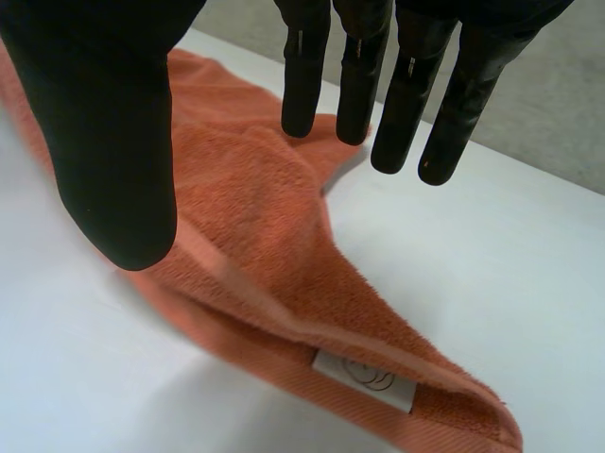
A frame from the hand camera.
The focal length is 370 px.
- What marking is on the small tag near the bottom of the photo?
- Dark curved lines
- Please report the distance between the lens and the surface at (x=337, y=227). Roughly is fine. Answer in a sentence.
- In camera coordinates, the surface at (x=337, y=227) has a depth of 414 millimeters.
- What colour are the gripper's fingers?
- Black
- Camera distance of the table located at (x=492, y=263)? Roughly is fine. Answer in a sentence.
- The table located at (x=492, y=263) has a depth from the camera of 413 millimeters.
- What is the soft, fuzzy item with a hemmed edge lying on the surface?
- A towel
